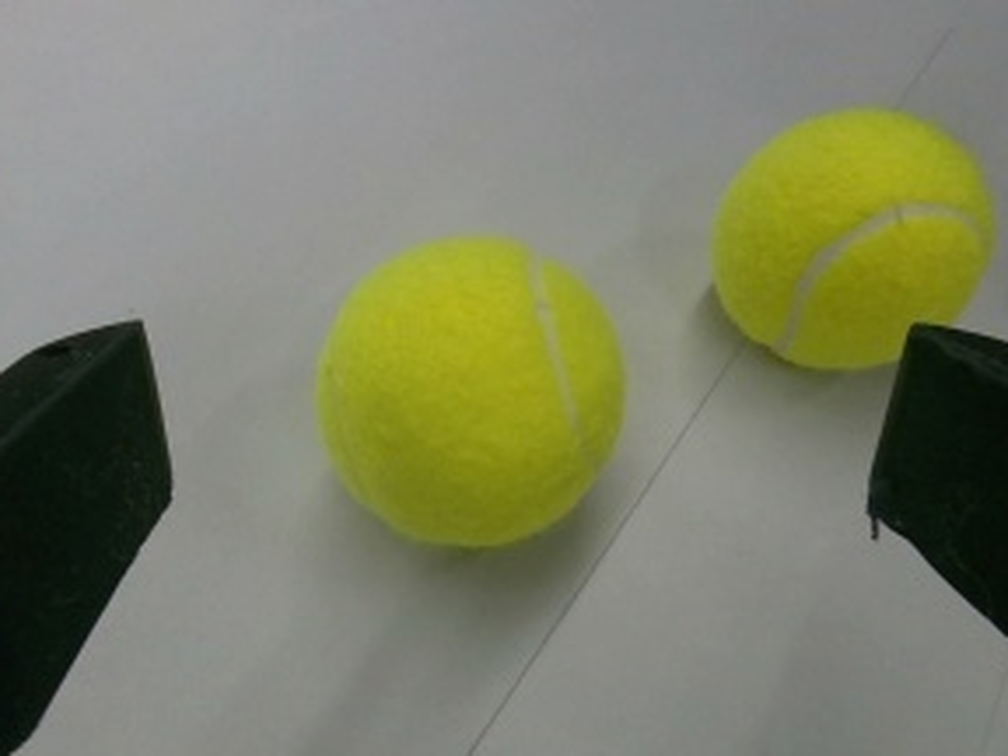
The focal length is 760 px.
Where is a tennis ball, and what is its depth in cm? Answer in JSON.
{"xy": [470, 365], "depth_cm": 13.7}
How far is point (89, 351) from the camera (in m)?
0.082
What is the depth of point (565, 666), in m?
0.169
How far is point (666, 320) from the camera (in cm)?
22.6
